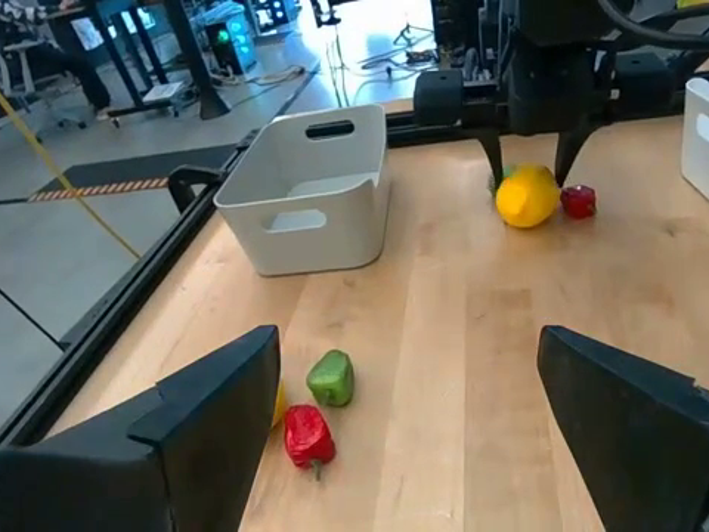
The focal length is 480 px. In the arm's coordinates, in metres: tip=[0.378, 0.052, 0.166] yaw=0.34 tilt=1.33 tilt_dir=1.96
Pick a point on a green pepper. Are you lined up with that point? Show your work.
Green pepper: at (330, 382)
Spot straight below the gripper: below the image
Error right in the image ≈ -0.067 m
Error up in the image ≈ 0.136 m
Image right, in the arm's axes = (cos(yaw), sin(yaw)) = (cos(0.34), sin(0.34)) = (0.943, 0.333)
Image up, in the arm's axes = (-sin(yaw), cos(yaw)) = (-0.333, 0.943)
Move = error right × image right + error up × image up = -0.067 × (0.943, 0.333) + 0.136 × (-0.333, 0.943) = (-0.108, 0.106) m
Target = tip + move = (0.378, 0.052) + (-0.108, 0.106) = (0.270, 0.158) m
Distance to move = √((-0.108)² + 0.106²) = 0.151 m
Lined up (within 0.02 m)? 0.151 ≥ 0.02, so no
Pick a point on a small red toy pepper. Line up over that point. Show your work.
Small red toy pepper: at (310, 445)
Spot straight below the gripper: below the image
Error right in the image ≈ -0.077 m
Error up in the image ≈ 0.092 m
Image right, in the arm's axes = (cos(yaw), sin(yaw)) = (cos(0.34), sin(0.34)) = (0.943, 0.333)
Image up, in the arm's axes = (-sin(yaw), cos(yaw)) = (-0.333, 0.943)
Move = error right × image right + error up × image up = -0.077 × (0.943, 0.333) + 0.092 × (-0.333, 0.943) = (-0.103, 0.061) m
Target = tip + move = (0.378, 0.052) + (-0.103, 0.061) = (0.275, 0.113) m
Distance to move = √((-0.103)² + 0.061²) = 0.120 m
Already lined up (within 0.02 m)? 0.120 ≥ 0.02, so no
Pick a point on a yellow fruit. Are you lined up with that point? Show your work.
Yellow fruit: at (526, 197)
Spot straight below the gripper: below the image
Error right in the image ≈ 0.099 m
Error up in the image ≈ 0.294 m
Image right, in the arm's axes = (cos(yaw), sin(yaw)) = (cos(0.34), sin(0.34)) = (0.943, 0.333)
Image up, in the arm's axes = (-sin(yaw), cos(yaw)) = (-0.333, 0.943)
Move = error right × image right + error up × image up = 0.099 × (0.943, 0.333) + 0.294 × (-0.333, 0.943) = (-0.005, 0.310) m
Target = tip + move = (0.378, 0.052) + (-0.005, 0.310) = (0.373, 0.362) m
Distance to move = √((-0.005)² + 0.310²) = 0.310 m
Lined up (within 0.02 m)? 0.310 ≥ 0.02, so no
